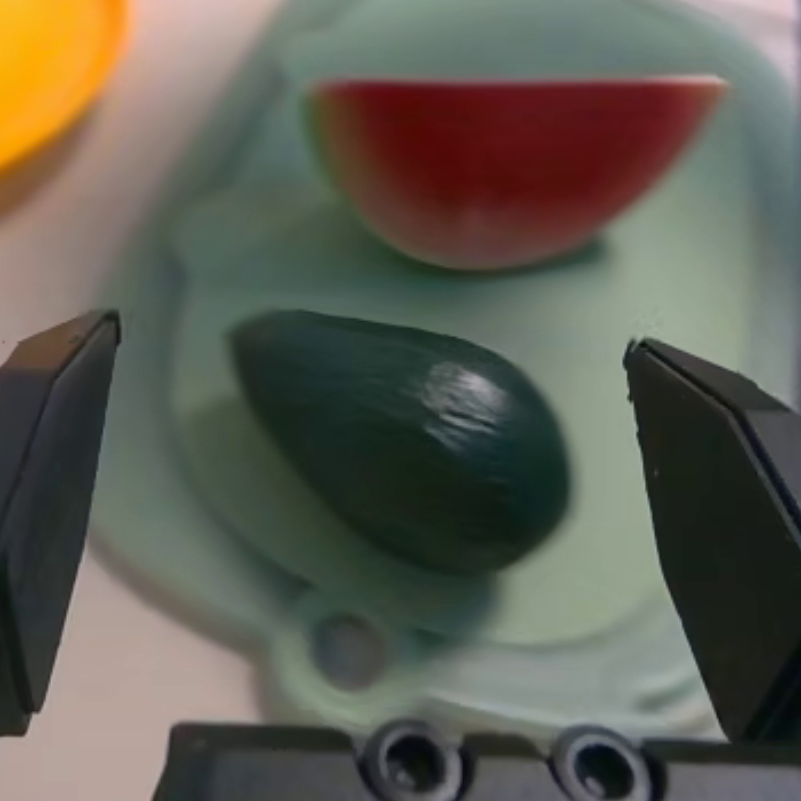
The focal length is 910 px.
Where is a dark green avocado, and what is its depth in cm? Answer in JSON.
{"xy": [417, 431], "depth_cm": 20.6}
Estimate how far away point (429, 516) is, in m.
0.21
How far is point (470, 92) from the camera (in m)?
0.26
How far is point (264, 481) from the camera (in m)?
0.25
